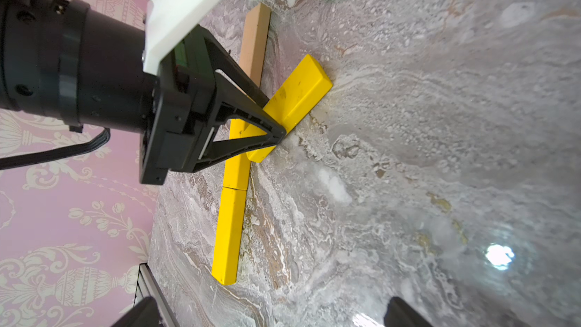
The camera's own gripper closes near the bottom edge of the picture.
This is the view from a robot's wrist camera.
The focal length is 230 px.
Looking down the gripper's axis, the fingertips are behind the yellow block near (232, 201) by 14.3 cm.
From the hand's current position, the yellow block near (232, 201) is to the left.
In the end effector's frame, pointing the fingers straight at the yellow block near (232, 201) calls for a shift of 3.9 cm to the left and 4.0 cm down.
